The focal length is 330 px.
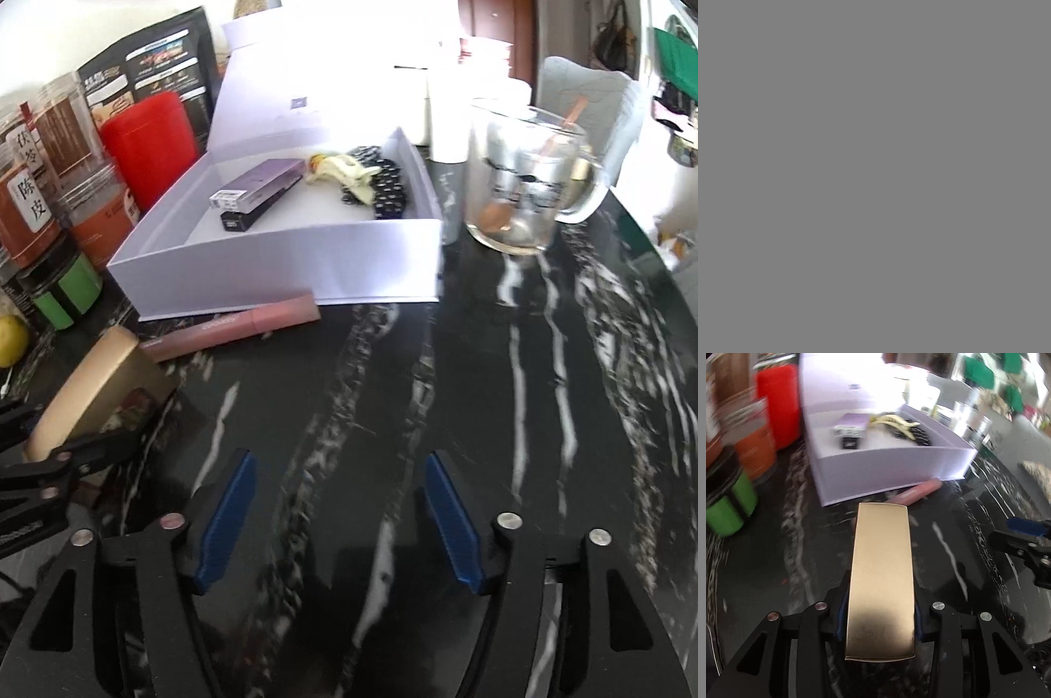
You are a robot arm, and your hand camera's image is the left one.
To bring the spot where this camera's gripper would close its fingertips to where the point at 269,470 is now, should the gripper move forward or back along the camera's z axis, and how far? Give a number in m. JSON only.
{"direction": "forward", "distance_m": 0.019}

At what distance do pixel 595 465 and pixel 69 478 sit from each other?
251 mm

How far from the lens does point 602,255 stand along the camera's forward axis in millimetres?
224

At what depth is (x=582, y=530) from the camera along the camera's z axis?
10.9 centimetres

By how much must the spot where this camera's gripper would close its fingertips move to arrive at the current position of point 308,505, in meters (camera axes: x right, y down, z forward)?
(-0.016, 0.026, 0.008)

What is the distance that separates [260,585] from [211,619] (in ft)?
0.104

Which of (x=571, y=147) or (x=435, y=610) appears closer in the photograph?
(x=435, y=610)

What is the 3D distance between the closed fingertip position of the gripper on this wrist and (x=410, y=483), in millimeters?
35

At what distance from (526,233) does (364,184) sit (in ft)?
0.451

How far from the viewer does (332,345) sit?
189mm

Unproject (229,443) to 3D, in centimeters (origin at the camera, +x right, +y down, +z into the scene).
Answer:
(-6.1, 4.8, 15.6)

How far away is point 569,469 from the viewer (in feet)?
0.420

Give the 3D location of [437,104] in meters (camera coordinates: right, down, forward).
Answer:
(0.102, -0.278, 0.291)

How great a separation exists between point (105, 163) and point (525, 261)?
1.247ft

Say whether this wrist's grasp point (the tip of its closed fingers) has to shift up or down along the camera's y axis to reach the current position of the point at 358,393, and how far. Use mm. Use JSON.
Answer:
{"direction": "up", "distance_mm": 21}

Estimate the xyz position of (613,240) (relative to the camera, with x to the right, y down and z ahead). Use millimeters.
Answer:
(264, -113, 240)

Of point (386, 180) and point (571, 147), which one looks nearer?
point (571, 147)

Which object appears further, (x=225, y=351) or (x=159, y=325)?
(x=159, y=325)

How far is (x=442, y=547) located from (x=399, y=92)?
1.474ft

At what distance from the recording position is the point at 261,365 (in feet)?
0.607

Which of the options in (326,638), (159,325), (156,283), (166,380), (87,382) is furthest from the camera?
(159,325)

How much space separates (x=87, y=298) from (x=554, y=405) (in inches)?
14.63

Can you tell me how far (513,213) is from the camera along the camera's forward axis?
193 mm

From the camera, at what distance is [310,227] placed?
163mm

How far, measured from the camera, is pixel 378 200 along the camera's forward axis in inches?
9.50

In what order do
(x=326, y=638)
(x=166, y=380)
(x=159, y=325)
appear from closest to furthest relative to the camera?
(x=326, y=638) → (x=166, y=380) → (x=159, y=325)

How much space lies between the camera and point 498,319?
18.8cm
